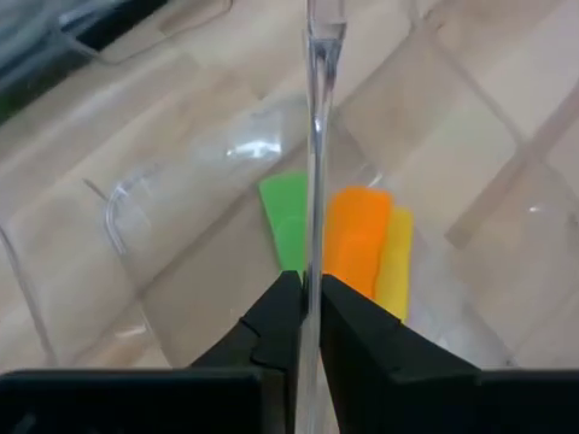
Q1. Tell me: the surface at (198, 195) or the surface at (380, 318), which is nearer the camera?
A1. surface at (380, 318)

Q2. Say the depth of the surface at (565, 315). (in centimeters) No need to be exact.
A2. 21

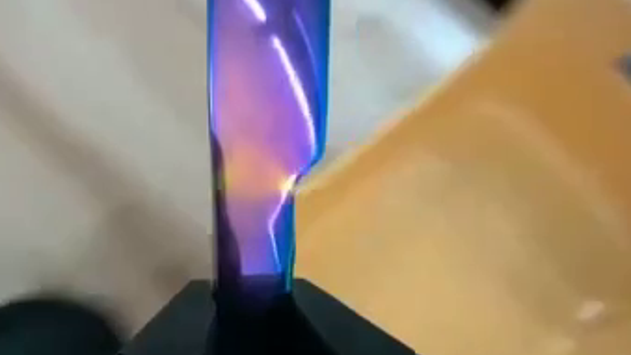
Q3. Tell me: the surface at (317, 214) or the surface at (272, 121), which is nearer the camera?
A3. surface at (272, 121)

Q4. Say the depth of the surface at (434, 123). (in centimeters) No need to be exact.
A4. 31

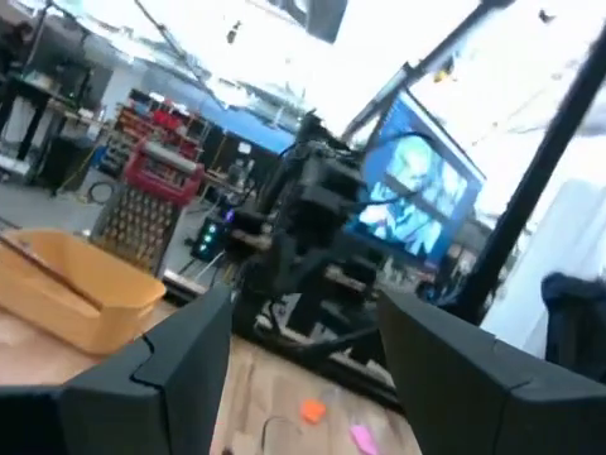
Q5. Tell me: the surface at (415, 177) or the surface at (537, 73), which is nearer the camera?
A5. surface at (415, 177)

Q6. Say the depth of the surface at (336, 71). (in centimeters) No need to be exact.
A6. 409

